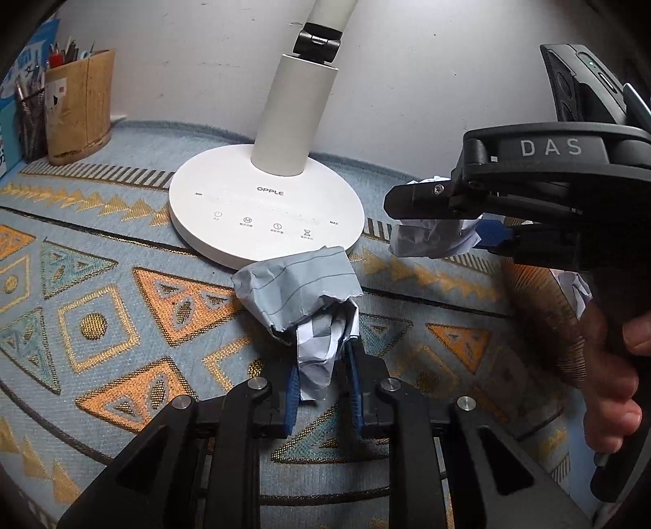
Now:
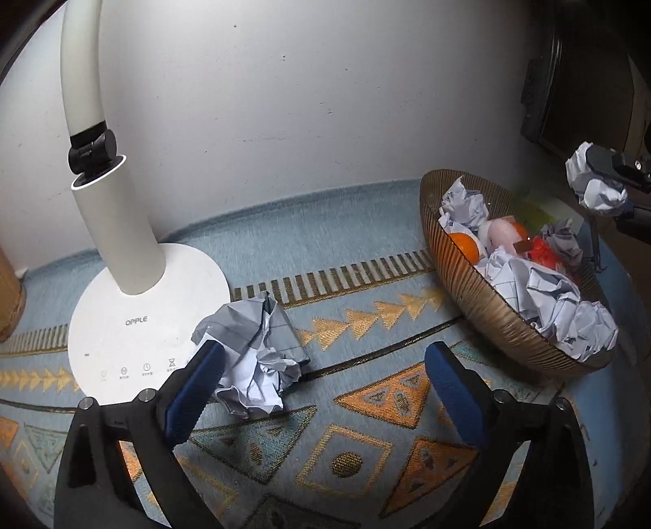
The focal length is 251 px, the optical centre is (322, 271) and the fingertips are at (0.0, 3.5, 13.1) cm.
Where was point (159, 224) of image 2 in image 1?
[313, 138]
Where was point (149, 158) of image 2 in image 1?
[339, 86]
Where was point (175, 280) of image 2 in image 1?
[313, 181]
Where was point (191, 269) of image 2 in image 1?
[329, 181]
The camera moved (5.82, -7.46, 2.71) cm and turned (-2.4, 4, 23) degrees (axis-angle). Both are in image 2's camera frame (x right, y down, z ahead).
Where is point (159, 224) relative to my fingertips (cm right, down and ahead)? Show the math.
In image 1: (313, 138)
Lens distortion: too large to triangulate
Estimated depth ≈ 19.0 cm
Right of the camera ≈ -14.9 cm
Down from the camera ≈ -4.3 cm
Offset = (right, down, depth) − fingertips = (-14.9, -4.3, 19.0) − (0.0, 3.5, 13.1) = (-14.9, -7.8, 5.9) cm
Is that point where the fingertips would close? no
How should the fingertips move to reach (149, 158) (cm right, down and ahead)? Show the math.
In image 1: (339, 86)
Lens distortion: too large to triangulate
Estimated depth ≈ 14.7 cm
Right of the camera ≈ -13.5 cm
Down from the camera ≈ -8.8 cm
Offset = (right, down, depth) − fingertips = (-13.5, -8.8, 14.7) − (0.0, 3.5, 13.1) = (-13.5, -12.3, 1.6) cm
Is that point where the fingertips would close? no
